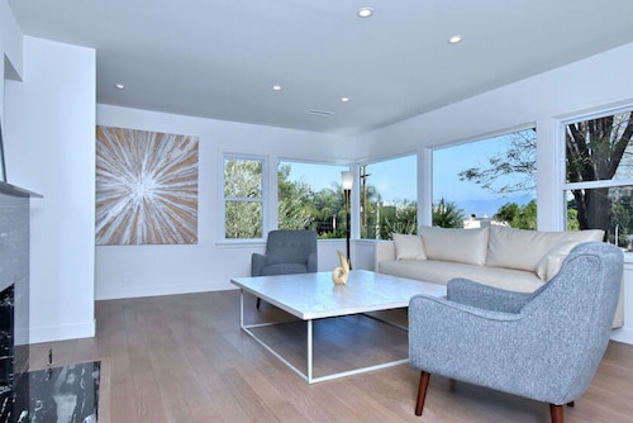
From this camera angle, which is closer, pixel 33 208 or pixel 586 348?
pixel 586 348

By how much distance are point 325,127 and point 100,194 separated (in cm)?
332

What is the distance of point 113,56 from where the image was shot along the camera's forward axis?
3.37 m

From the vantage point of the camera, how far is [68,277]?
10.2 ft

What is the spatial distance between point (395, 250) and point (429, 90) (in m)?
1.88

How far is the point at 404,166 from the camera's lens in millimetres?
5797

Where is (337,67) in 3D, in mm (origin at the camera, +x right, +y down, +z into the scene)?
(195, -1365, 3677)

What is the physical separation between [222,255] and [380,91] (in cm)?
305

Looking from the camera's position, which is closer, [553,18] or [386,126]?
[553,18]

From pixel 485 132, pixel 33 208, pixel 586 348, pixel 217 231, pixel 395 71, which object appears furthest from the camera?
pixel 217 231

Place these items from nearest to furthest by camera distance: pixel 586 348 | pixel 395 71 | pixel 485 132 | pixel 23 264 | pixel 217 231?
pixel 586 348
pixel 23 264
pixel 395 71
pixel 485 132
pixel 217 231

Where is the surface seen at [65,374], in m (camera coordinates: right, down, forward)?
(-1.59, 1.03, 2.34)

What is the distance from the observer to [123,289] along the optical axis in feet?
15.6

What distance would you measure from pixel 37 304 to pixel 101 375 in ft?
3.75

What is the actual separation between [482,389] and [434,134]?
11.7 feet

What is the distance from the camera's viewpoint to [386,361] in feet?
8.71

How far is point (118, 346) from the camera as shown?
289cm

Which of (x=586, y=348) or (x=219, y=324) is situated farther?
(x=219, y=324)

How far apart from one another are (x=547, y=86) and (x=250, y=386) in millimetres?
3818

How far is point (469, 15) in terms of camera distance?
2.75m

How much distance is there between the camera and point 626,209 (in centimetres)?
335

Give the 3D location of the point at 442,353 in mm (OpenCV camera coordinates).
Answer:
(598, 680, 1818)

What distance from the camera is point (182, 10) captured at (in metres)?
2.65
